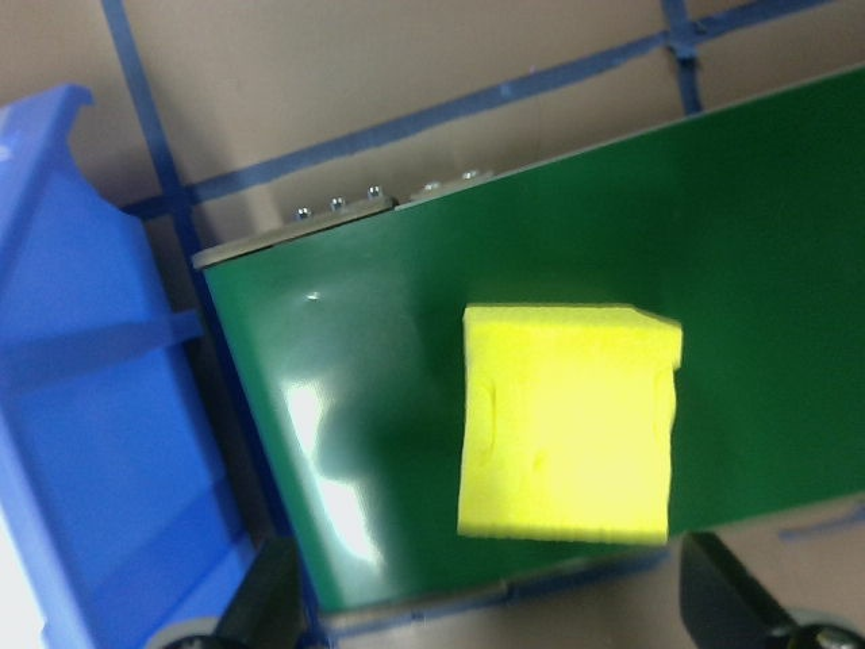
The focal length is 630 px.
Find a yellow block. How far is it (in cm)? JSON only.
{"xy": [572, 391], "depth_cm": 19.5}
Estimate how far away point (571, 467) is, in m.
0.196
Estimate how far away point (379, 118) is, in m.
0.288
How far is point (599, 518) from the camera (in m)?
0.197
